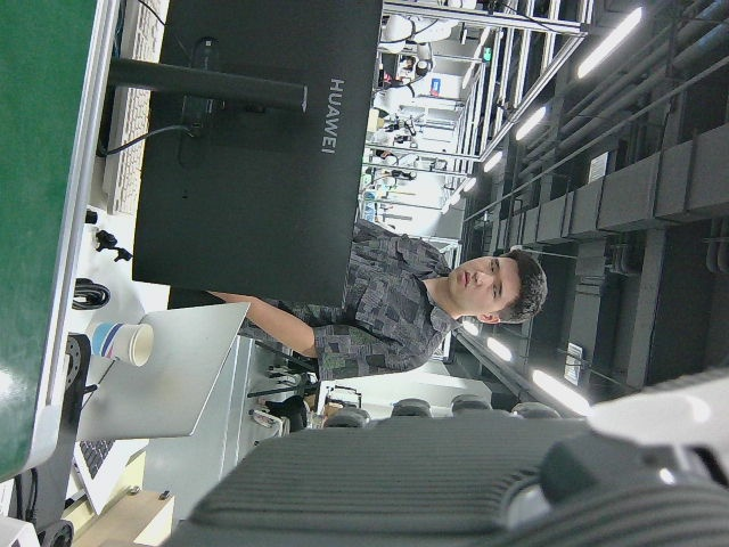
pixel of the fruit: Not in view.
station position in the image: (x=433, y=296)
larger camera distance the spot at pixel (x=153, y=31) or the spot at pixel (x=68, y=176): The spot at pixel (x=153, y=31).
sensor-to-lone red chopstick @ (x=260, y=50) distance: Lone red chopstick not visible.
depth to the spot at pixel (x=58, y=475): 0.79m.
